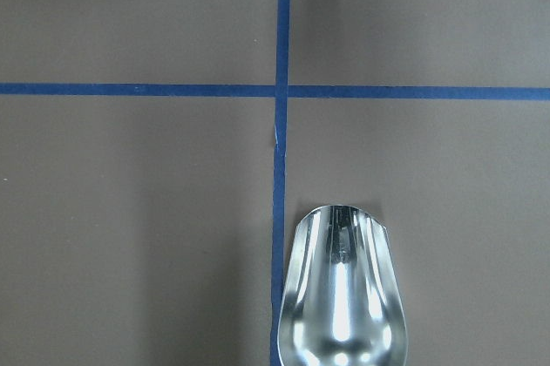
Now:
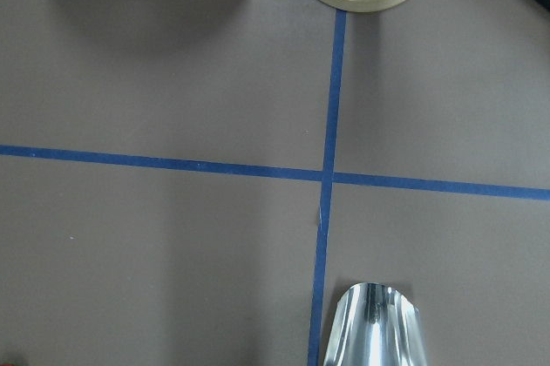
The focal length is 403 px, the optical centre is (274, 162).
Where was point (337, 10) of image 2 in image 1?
out of view
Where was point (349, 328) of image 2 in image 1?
[312, 256]
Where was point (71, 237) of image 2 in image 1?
[6, 178]
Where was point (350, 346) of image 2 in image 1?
[314, 275]
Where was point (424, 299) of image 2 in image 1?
[395, 218]
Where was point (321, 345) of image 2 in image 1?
[284, 276]
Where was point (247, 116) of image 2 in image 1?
[187, 28]
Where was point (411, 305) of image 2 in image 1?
[380, 226]
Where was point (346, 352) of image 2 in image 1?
[309, 281]
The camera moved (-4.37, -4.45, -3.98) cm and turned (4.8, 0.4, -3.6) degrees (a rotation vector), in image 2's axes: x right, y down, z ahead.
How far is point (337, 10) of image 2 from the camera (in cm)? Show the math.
Match in image 1: out of view, so can't triangulate
Estimated depth ≈ 38.4 cm
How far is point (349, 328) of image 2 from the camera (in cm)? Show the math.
Match in image 1: (312, 256)
Lens distortion: small
With the camera's turn undone = (312, 256) rotated by (-4.8, -0.4, 3.6) degrees = (303, 294)
Shift in x = 303 − 349 = -46 px
Pixels from centre = 303 − 274 = 29 px
Depth = (focal length × move right − pixels from centre × move ahead) ÷ shift = (403 × (-4.37) − 29 × (-3.98)) ÷ (-46) = (-1761.11 − (-115.42)) ÷ (-46) = -1645.69 ÷ (-46) = 35.8 cm
